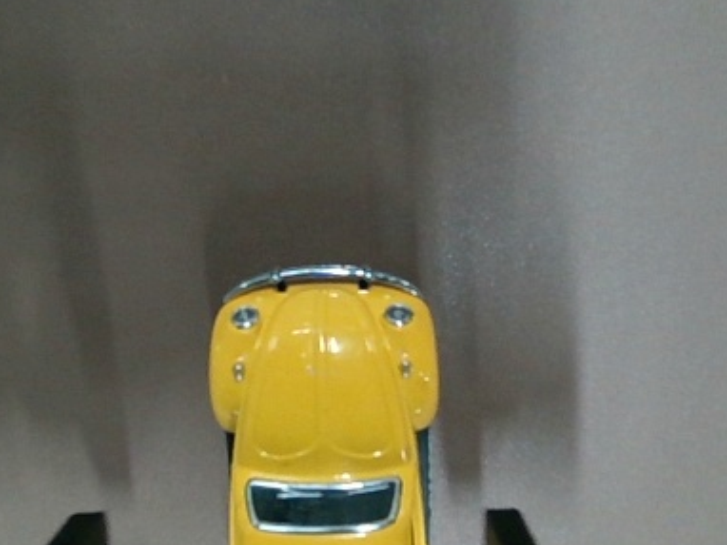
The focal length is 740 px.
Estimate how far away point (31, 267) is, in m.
0.156
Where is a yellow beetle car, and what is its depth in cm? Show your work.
Position in the image: (328, 507)
Edges: (231, 489), (427, 489)
Span in pixels = 427 - 231 = 196 px
Physical span ≈ 3.4 cm
Distance from the camera = focal length × physical span / span in pixels = 740 × 3.4 / 196 = 12.8 cm
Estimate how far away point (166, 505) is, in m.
0.165
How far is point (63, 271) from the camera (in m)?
0.156
